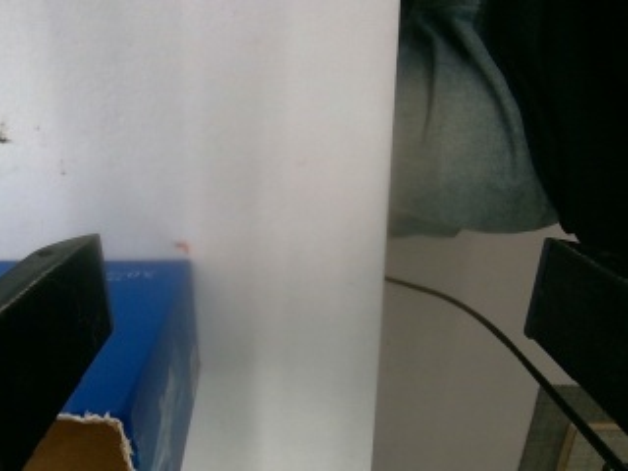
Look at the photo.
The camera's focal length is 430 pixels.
(1) Guess how far the surface at (289, 44) is from the lens. Answer in a sentence.
Solution: The surface at (289, 44) appears at a camera distance of 10.6 in.
(2) What is the true 3D distance from the surface at (470, 256) to the surface at (417, 267)? Answer in a sentence.
Solution: Between the surface at (470, 256) and the surface at (417, 267), the distance is 5.1 in.
(3) The surface at (159, 83) — depth? Answer in a sentence.
Solution: From the look of it, the surface at (159, 83) is 10.4 in from the camera.
(4) how far is the surface at (159, 83) from the surface at (289, 44) in real life
Answer in a sentence.
Solution: The real-world distance between the surface at (289, 44) and the surface at (159, 83) is approximately 3.4 in.
(5) What distance is the surface at (57, 152) from the camera at? Answer in a sentence.
Solution: The distance between the lens and the surface at (57, 152) is 10.5 in.
(6) Measure the straight-line distance from the surface at (360, 432) to the surface at (513, 342). Answer in a sentence.
Solution: As the crow flies, the surface at (360, 432) to the surface at (513, 342) is 36.3 in.
